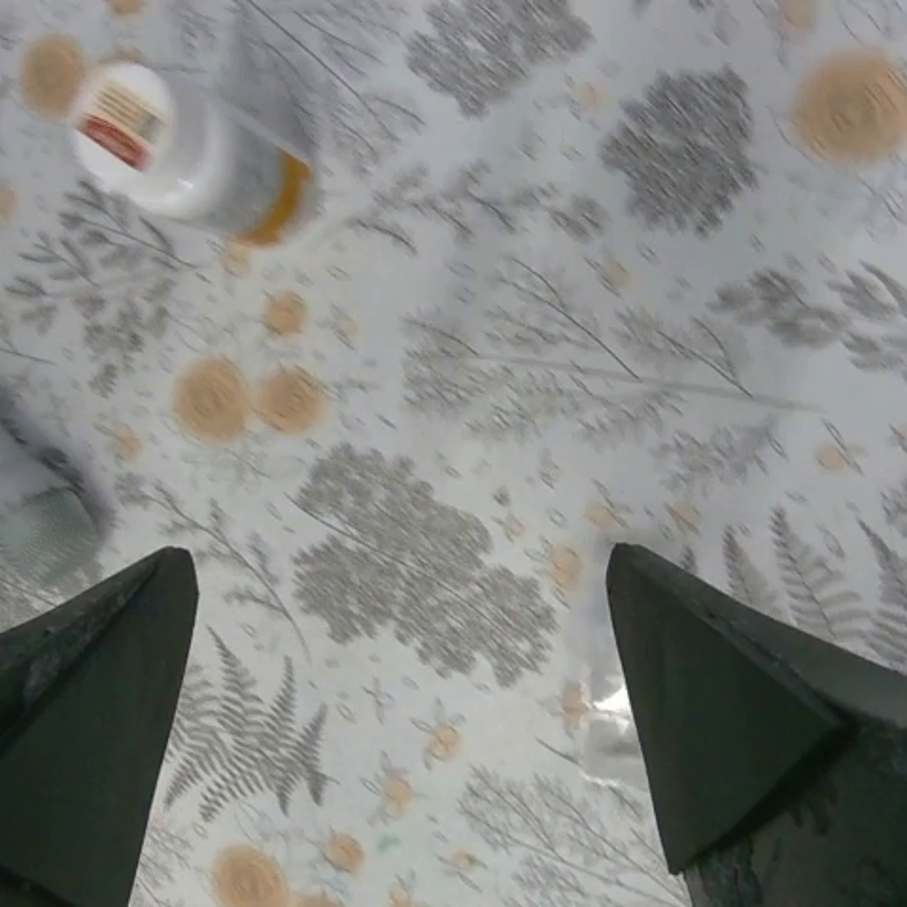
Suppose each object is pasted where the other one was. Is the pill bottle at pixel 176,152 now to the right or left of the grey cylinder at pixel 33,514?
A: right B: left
B

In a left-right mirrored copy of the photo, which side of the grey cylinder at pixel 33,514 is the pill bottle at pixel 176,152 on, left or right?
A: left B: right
A

